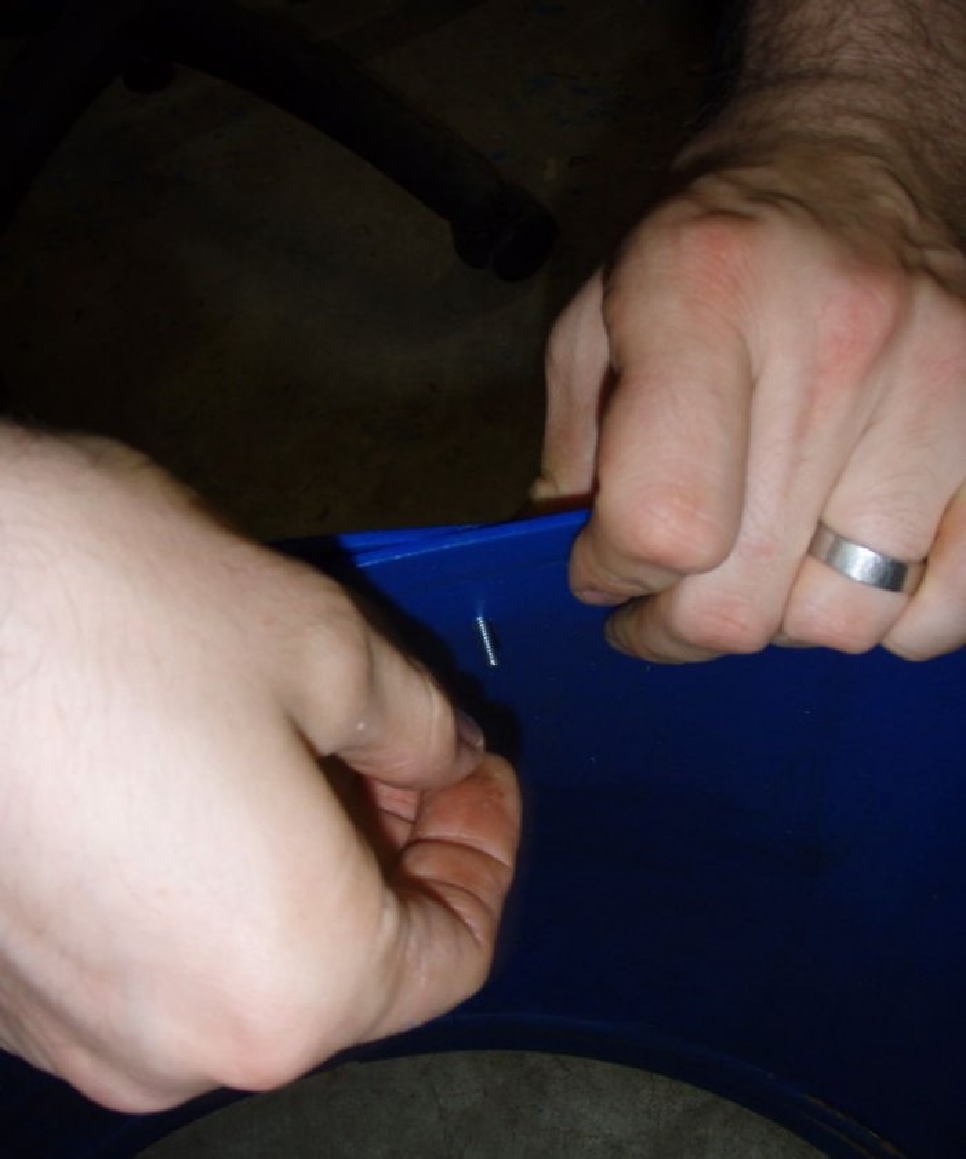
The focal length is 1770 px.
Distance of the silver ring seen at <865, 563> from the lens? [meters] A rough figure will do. About 0.32 meters.
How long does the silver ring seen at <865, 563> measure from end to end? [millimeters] Approximately 21 millimeters.
